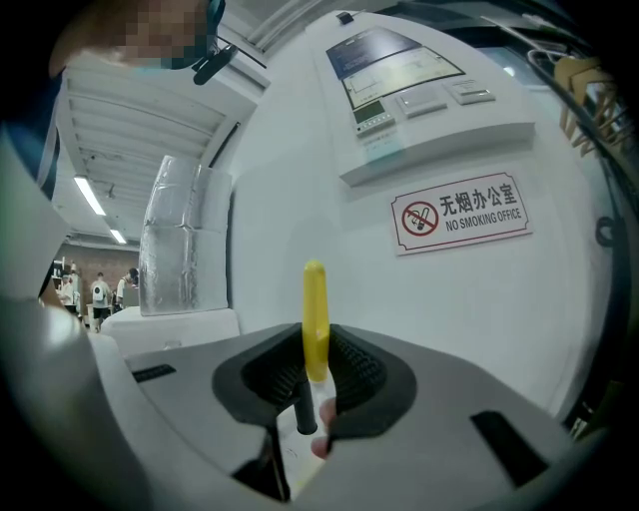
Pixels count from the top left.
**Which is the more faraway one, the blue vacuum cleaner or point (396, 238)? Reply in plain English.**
This photo doesn't show any blue vacuum cleaner.

